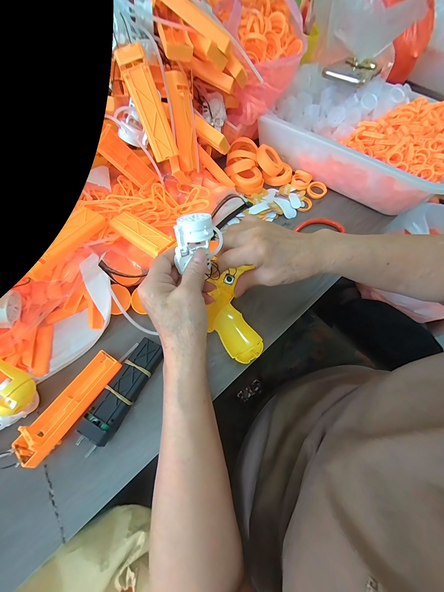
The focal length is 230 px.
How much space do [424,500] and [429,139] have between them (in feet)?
1.675

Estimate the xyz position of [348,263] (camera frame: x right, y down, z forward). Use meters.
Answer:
(0.134, -0.035, 0.239)

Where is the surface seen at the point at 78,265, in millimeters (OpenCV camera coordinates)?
(-173, -37, 273)

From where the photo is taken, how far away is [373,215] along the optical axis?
0.417 metres

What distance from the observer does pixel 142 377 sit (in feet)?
0.818

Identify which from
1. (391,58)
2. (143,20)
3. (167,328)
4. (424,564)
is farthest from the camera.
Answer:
(391,58)

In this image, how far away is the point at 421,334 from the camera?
1.736 ft

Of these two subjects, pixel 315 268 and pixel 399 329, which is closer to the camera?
pixel 315 268

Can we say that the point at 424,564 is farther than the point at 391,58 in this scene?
No

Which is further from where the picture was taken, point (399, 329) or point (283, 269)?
point (399, 329)

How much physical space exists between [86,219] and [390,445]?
0.362 metres

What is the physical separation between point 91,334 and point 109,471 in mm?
149

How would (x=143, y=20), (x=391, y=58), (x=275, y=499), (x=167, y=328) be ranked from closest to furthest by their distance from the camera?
1. (x=167, y=328)
2. (x=275, y=499)
3. (x=143, y=20)
4. (x=391, y=58)

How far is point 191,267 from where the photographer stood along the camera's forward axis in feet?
0.724

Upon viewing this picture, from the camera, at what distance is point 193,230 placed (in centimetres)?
22.0

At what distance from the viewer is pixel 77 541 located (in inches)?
8.89

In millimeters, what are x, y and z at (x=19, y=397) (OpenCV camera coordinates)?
(-180, 90, 200)

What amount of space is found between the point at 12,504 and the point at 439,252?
1.604 ft

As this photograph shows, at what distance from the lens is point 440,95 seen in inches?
27.58

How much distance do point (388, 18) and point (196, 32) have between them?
45.4cm

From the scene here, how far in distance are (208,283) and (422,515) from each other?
9.10 inches

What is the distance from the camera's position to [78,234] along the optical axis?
26.7 cm

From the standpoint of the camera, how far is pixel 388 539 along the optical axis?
4.81 inches
